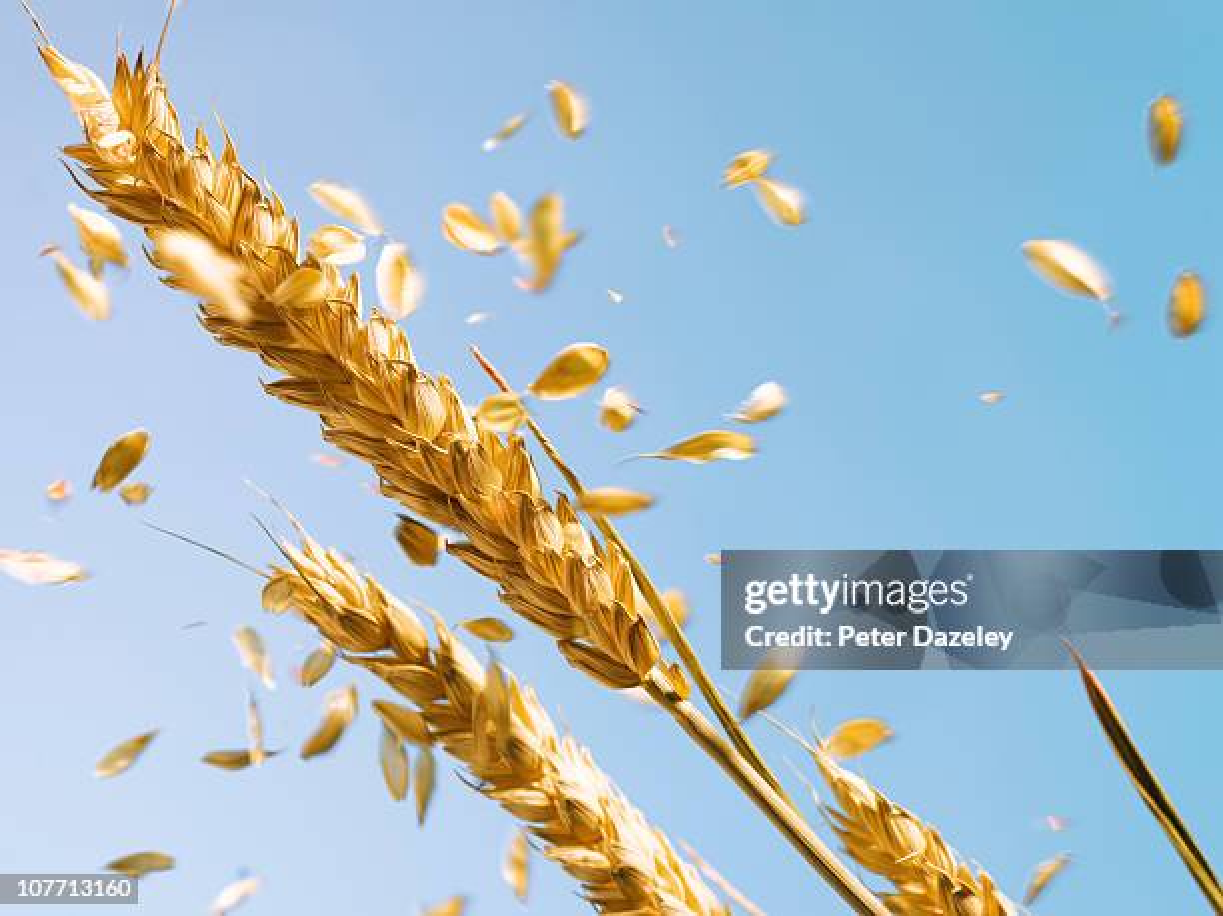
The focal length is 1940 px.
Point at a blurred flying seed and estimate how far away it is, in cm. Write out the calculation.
Position in the image: (710, 449)
Edge pixels: (642, 457), (754, 443)
Span in the image = √((754 - 642)² + (457 - 443)²) = 113 px
Real span ≈ 1.2 cm
Distance = focal length × real span / span in the image = 1940 × 1.2 / 113 = 20.6 cm
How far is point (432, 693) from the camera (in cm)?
19.2
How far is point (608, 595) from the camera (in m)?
0.185
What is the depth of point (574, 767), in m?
0.200
